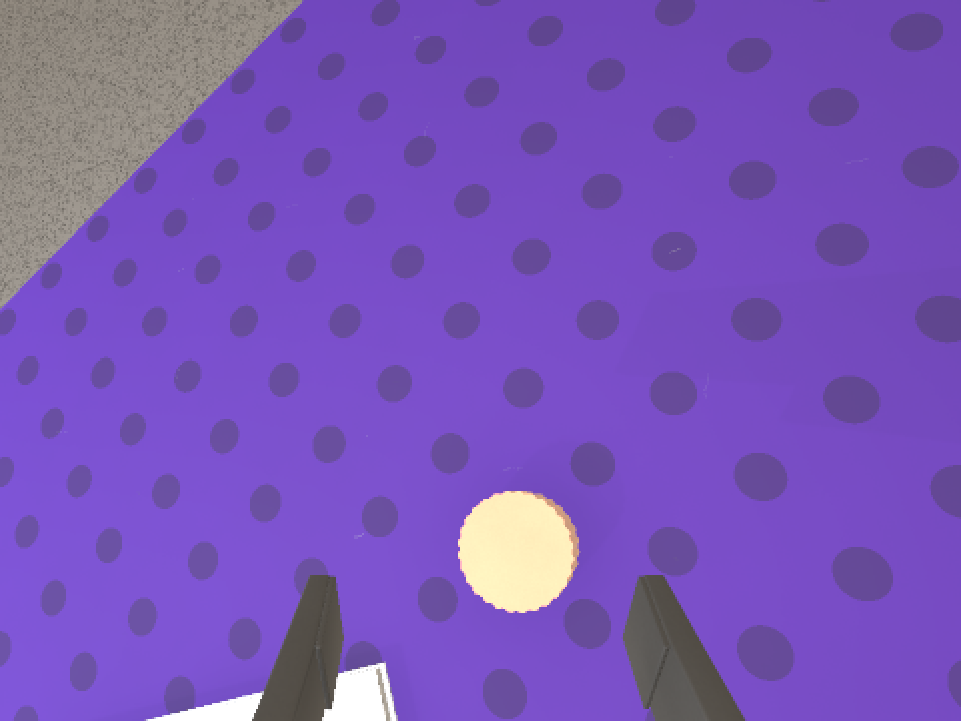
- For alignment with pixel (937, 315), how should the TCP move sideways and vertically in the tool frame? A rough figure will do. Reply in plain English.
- The end effector points straight at pixel (937, 315) after shifting 15 cm to the right and 3 cm up.
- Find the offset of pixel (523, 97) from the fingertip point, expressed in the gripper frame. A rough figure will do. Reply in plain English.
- In the tool frame, pixel (523, 97) is offset from the fingertips by 3 cm to the right, 9 cm up and 20 cm forward.
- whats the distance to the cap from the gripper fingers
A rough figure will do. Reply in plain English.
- The cap is located 6 cm from the end effector's fingertips.
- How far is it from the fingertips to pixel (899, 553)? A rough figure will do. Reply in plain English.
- Measured at the fingertips, my distance to pixel (899, 553) is 14 cm.
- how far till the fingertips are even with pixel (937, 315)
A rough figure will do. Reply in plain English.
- Ignoring sideways offset, pixel (937, 315) is ahead of the fingertips along the gripper's pointing direction by 9 cm.
